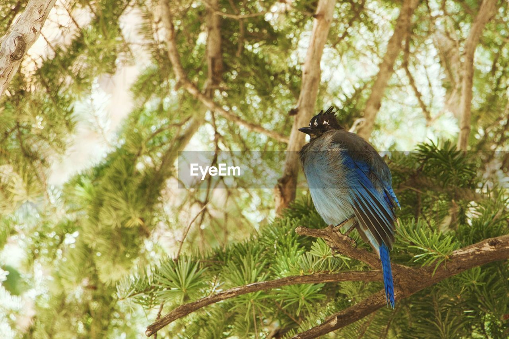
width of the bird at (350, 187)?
~11.2 centimetres

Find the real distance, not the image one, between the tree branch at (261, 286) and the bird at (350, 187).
~20.3 centimetres

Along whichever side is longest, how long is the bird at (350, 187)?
~28.3 centimetres

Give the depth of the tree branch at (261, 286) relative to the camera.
~89.2 centimetres

